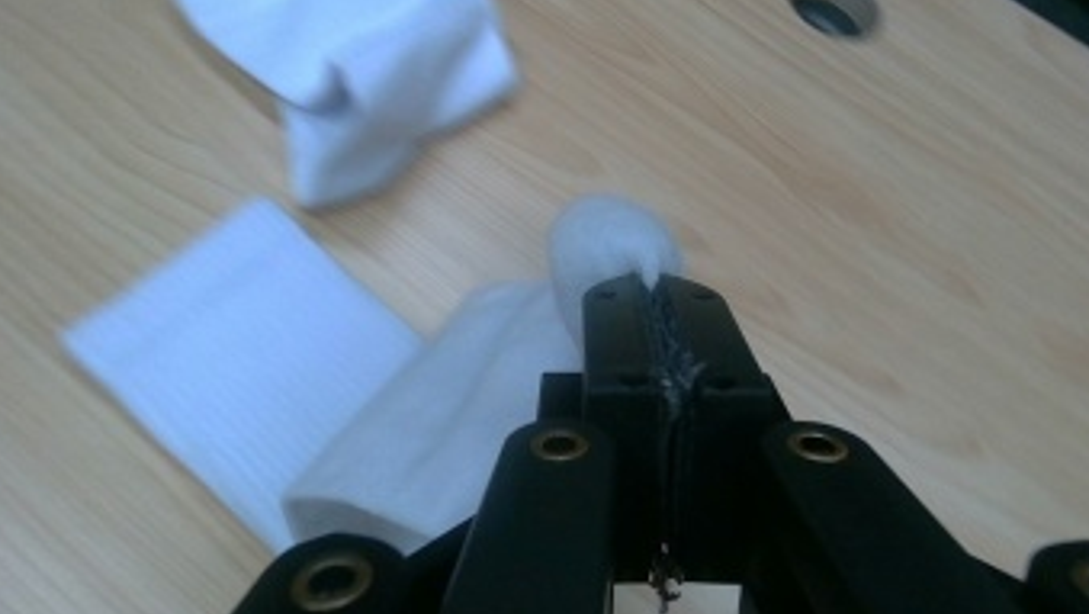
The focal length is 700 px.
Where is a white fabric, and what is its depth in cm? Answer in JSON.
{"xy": [245, 348], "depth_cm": 20.9}
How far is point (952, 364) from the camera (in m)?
0.26
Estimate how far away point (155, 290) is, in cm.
21.0
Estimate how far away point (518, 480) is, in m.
0.07
